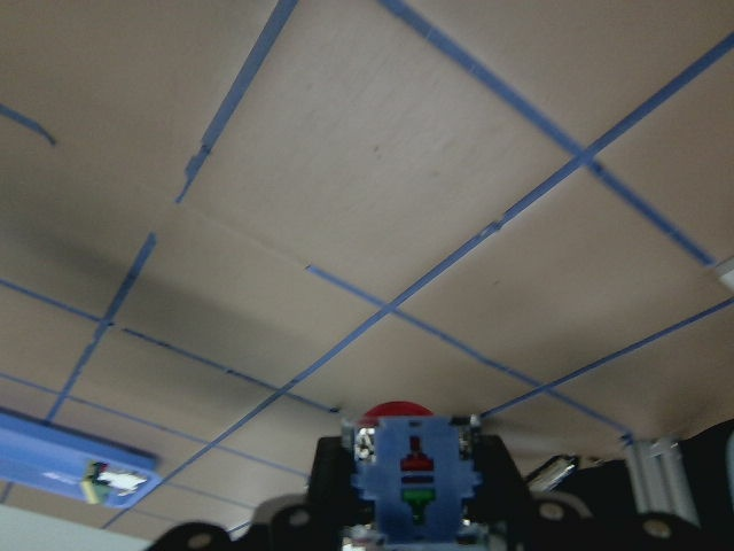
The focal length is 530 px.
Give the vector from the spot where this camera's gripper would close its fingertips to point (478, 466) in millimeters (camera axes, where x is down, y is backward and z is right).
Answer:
(-7, 19, 17)

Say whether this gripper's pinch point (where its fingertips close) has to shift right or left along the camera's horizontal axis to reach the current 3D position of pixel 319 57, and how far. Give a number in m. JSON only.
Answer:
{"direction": "left", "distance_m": 0.046}

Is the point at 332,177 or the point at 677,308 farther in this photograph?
the point at 677,308

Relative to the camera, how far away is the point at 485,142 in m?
0.41

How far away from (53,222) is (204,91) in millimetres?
229

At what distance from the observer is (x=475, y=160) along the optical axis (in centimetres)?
41.9

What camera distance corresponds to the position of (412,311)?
1.884 ft

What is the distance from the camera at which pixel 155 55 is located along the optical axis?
1.214ft

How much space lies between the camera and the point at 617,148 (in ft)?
1.33

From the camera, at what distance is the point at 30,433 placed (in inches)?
33.41

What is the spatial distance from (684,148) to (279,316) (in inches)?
16.31

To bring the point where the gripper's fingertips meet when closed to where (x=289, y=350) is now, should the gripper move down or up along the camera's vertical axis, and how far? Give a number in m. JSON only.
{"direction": "down", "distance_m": 0.034}

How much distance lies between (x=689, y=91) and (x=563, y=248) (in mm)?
165

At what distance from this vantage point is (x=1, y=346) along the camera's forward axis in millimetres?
686

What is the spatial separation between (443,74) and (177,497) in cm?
104.6

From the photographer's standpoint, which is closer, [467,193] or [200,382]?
[467,193]

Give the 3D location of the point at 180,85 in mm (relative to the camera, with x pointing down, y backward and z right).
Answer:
(-138, -387, -137)

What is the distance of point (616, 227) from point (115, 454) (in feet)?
2.79

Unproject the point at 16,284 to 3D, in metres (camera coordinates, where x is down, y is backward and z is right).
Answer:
(0.009, -0.582, -0.387)

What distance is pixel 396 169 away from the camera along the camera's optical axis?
0.43 meters

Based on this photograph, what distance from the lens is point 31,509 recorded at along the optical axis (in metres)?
1.24

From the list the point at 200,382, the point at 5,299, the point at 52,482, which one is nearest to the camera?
the point at 5,299

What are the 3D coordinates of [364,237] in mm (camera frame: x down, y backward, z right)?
(-36, -492, -5)

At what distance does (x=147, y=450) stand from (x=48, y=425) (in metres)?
0.16

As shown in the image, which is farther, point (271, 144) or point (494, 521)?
point (271, 144)

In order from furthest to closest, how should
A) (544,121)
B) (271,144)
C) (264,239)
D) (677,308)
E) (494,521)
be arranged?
(677,308) → (264,239) → (271,144) → (544,121) → (494,521)

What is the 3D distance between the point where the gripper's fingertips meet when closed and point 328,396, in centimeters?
58.5
